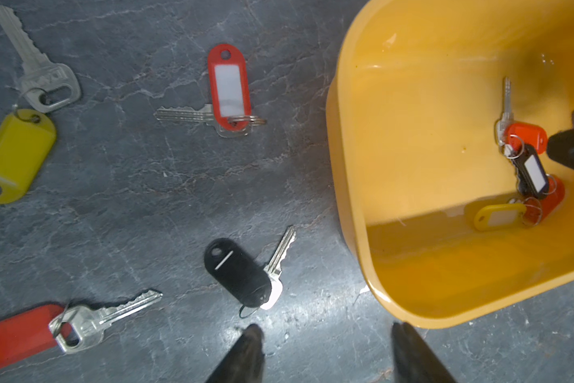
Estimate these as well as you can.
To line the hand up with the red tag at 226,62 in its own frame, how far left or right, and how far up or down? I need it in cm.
The sideways and vertical offset from the gripper's axis to the red tag at 226,62 is 6.2 cm left and 7.3 cm up.
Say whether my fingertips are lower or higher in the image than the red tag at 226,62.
In the image, the fingertips appear lower than the red tag at 226,62.
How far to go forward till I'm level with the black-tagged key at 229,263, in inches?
Roughly 2.7 in ahead of the tips.
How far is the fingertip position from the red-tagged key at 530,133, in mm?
Looks like 232 mm.
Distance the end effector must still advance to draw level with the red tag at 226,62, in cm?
It's 11.7 cm.
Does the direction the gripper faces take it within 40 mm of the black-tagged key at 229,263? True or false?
False
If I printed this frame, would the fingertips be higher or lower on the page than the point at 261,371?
The fingertips are higher in the frame.
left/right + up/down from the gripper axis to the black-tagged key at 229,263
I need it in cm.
To center the black-tagged key at 229,263 on the tool axis, the gripper moves 6.2 cm left and 3.3 cm down.
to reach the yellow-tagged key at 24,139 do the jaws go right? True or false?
False
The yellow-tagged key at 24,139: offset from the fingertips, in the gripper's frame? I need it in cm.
It's 15.6 cm left, 4.3 cm up and 7.1 cm forward in the gripper's frame.
